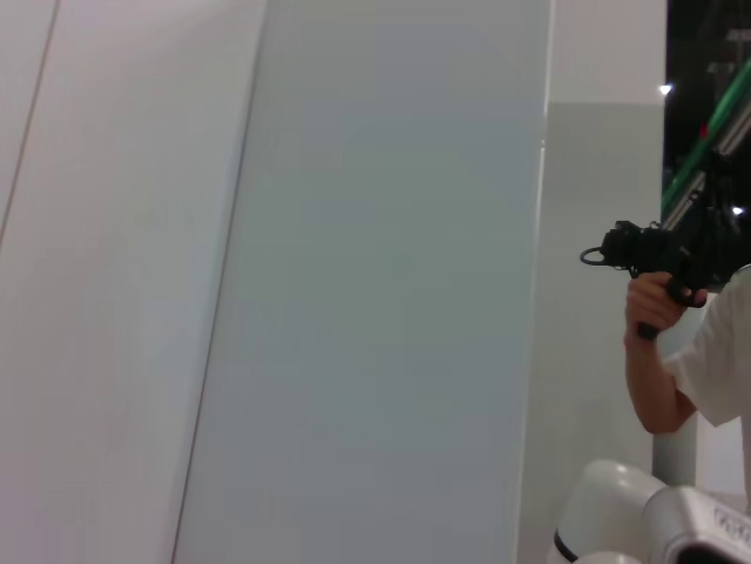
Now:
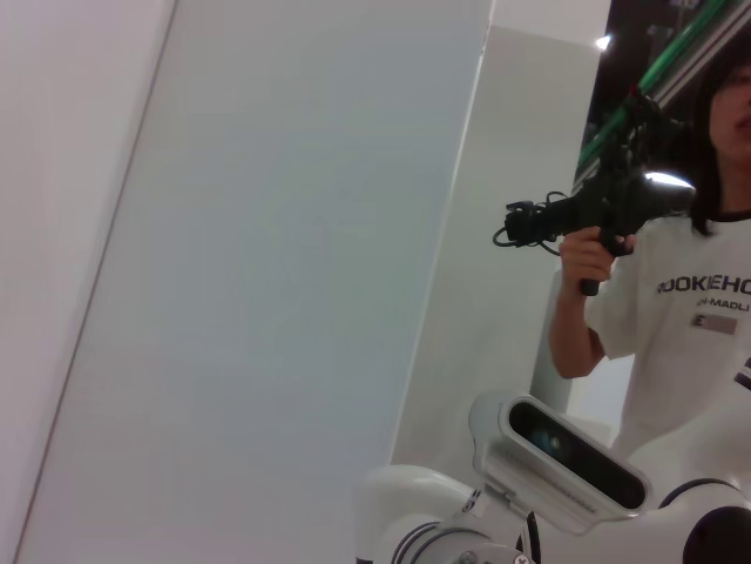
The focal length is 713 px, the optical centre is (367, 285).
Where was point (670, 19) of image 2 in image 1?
[730, 53]
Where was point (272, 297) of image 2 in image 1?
[367, 418]
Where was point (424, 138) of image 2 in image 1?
[497, 237]
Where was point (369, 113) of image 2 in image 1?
[438, 221]
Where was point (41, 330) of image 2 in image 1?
[149, 484]
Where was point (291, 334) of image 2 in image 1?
[391, 454]
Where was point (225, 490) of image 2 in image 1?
out of view
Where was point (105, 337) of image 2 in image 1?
[209, 479]
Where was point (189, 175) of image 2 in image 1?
[272, 307]
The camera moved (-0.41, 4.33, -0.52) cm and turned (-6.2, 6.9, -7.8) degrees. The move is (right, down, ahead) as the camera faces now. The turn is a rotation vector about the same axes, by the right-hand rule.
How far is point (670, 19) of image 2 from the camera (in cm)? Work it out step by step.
Match in image 1: (730, 53)
Lens distortion: small
With the camera's turn undone = (730, 53) rotated by (6.2, -6.9, 7.8) degrees = (671, 26)
Parallax in y = 26 − 19 = 7 px, too small to triangulate
Depth ≈ 456.9 cm
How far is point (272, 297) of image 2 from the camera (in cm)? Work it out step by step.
Match in image 1: (367, 418)
Lens distortion: small
With the camera's turn undone = (367, 418) rotated by (6.2, -6.9, 7.8) degrees = (269, 333)
Parallax in y = 333 − 297 = 36 px
Pixels from centre = 333 − 285 = 48 px
Depth = (focal length × move down − pixels from centre × move ahead) ÷ parallax = (713 × 4.33 − 48 × (-0.52)) ÷ 36 = (3087.29 − (-24.96)) ÷ 36 = 3112.25 ÷ 36 = 86.5 cm
